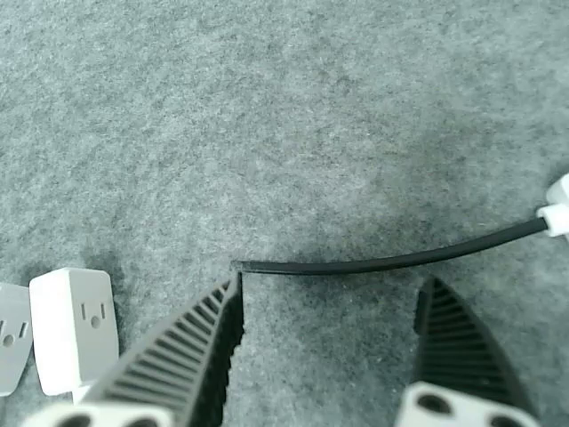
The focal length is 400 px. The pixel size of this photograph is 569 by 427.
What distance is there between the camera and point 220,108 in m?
0.19

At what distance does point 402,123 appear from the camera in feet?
0.55

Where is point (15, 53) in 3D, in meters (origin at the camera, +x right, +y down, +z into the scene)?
(-0.147, -0.088, 0.228)

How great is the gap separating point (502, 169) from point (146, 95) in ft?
0.54

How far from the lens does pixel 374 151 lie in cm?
16.8

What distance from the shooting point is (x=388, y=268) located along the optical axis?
15.2 centimetres

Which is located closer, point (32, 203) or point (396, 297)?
point (396, 297)

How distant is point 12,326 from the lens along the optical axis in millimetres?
163

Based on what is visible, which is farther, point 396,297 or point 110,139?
point 110,139

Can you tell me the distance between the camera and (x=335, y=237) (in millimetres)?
162

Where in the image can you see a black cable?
[391, 261]

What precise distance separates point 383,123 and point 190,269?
0.10m

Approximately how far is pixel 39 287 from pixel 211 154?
0.09m

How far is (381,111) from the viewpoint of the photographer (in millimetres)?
172

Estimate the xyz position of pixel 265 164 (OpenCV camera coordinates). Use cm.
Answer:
(-0.5, -2.0, 17.7)

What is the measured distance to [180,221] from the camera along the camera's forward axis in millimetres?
178

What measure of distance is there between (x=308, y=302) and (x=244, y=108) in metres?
0.09
